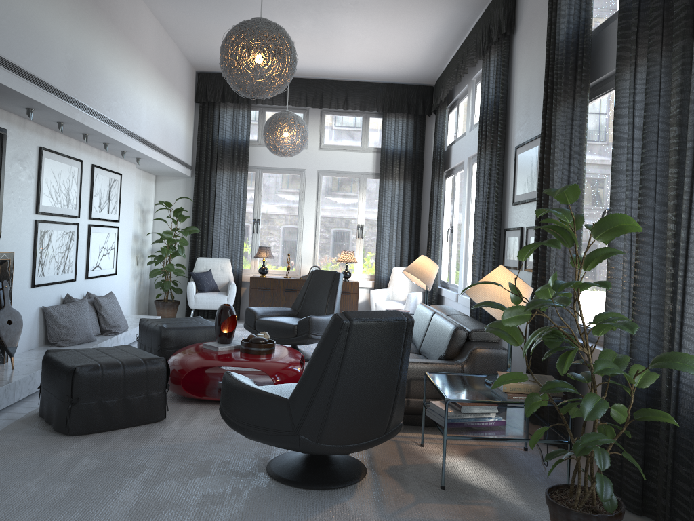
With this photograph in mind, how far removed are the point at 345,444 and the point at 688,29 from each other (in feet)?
7.16

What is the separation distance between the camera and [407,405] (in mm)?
3425

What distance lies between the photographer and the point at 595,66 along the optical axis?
342 centimetres

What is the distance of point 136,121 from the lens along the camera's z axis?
5.71 meters

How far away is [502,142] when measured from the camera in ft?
16.4

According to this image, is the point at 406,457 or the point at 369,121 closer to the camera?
the point at 406,457

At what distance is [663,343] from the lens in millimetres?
2499

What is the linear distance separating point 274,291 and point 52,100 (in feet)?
13.7

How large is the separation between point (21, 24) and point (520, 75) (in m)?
3.53

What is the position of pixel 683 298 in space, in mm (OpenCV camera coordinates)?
(1259, 233, 2247)

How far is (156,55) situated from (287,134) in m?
1.56

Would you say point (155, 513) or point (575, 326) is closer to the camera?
point (155, 513)

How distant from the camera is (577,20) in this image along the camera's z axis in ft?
11.3

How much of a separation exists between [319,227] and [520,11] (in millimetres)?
4135

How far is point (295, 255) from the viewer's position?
8207 millimetres

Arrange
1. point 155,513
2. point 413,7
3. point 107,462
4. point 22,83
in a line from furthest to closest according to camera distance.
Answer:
point 413,7 → point 22,83 → point 107,462 → point 155,513

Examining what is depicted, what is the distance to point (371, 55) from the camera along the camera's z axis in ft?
23.1

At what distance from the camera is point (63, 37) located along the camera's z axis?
4085 mm

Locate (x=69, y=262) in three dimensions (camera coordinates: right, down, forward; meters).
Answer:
(-2.43, 0.23, 5.25)

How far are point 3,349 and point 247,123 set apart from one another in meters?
4.66

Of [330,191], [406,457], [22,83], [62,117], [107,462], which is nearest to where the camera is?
[107,462]

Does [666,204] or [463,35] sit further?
[463,35]

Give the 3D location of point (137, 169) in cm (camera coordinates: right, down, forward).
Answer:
(-257, -82, 737)
